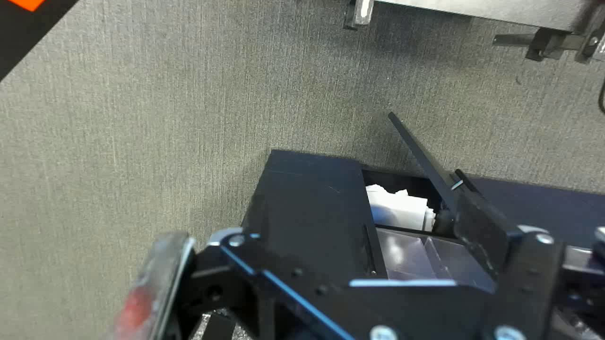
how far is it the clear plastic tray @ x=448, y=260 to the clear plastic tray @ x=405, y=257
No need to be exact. ~10 cm.
